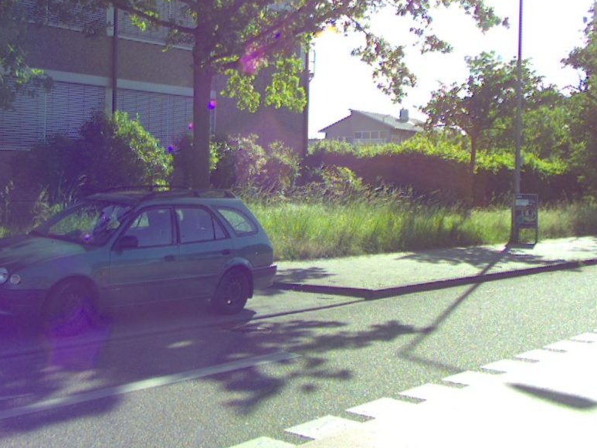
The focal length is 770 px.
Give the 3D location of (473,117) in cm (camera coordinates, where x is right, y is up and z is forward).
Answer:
(506, 309, 2468)

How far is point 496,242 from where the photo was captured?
2067cm

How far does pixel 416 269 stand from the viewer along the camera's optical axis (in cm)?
1393

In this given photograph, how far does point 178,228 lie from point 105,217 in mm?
873

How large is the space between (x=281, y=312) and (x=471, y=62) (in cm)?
1822

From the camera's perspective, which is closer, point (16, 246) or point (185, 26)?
point (16, 246)

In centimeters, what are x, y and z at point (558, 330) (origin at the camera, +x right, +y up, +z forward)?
(270, -108, 917)

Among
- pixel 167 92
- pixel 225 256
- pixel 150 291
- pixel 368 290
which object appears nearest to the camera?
pixel 150 291

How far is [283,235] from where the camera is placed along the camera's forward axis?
1587 cm

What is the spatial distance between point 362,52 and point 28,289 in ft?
46.4

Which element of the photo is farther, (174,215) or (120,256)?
(174,215)

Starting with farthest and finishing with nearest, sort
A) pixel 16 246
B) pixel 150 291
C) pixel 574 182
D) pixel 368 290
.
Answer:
pixel 574 182
pixel 368 290
pixel 150 291
pixel 16 246

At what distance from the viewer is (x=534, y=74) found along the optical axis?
25714mm

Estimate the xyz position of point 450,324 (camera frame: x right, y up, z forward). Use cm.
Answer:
(163, -107, 930)

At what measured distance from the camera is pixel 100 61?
2395 cm

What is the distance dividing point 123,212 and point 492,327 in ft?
14.4

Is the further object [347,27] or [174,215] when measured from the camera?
[347,27]

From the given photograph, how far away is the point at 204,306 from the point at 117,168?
8.49 m

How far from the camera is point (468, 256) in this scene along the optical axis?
55.1 ft

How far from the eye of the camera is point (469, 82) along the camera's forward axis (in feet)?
86.2

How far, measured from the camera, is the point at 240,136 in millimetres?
29730

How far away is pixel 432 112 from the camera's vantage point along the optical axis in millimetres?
26660

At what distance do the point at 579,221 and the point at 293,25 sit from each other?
44.1 ft
